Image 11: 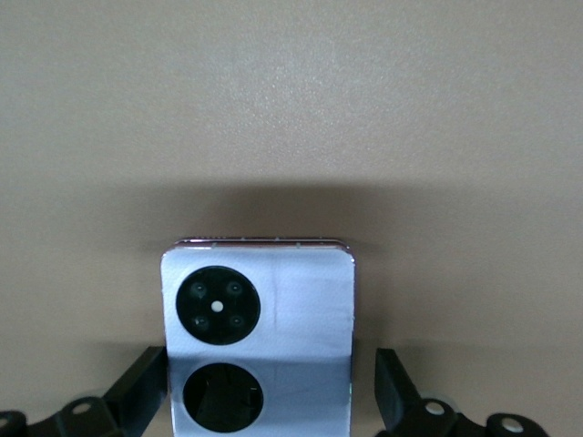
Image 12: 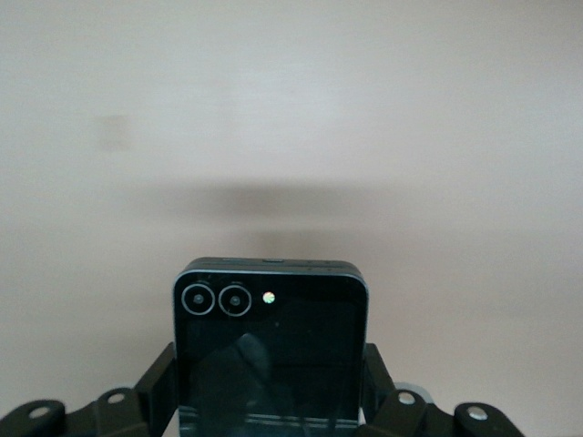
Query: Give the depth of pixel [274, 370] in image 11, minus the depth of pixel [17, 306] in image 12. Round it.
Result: -18 cm
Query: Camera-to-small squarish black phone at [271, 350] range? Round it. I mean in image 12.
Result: ~13 cm
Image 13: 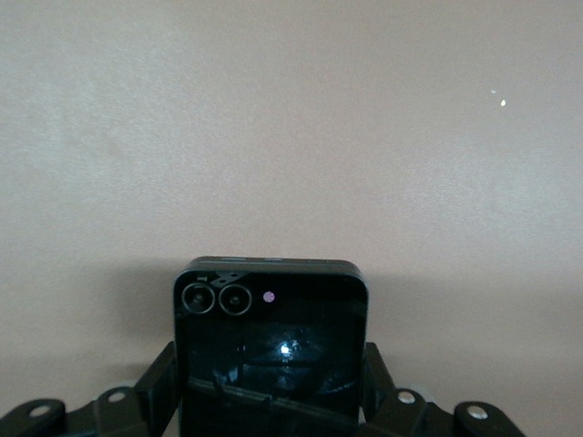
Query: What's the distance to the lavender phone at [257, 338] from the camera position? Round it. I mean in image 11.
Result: ~14 cm
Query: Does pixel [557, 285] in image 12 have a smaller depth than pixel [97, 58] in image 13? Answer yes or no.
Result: No
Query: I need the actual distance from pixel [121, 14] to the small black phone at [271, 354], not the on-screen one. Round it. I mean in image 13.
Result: ~16 cm
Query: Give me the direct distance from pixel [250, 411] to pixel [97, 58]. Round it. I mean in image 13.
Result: ~16 cm
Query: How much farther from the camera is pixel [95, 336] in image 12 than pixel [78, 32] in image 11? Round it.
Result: 20 cm
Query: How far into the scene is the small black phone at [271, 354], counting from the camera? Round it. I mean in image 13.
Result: ~13 cm
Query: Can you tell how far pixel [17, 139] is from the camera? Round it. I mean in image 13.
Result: ~15 cm
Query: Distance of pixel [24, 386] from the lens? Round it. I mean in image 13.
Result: ~15 cm
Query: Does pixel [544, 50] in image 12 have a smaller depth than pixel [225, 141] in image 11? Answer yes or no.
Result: No
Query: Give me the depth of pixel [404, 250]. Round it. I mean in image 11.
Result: ~14 cm
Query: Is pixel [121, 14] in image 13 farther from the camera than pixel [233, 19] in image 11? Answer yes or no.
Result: Yes
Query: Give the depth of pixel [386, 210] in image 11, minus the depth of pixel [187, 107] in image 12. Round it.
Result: -15 cm
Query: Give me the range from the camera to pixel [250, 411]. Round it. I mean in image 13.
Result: ~13 cm
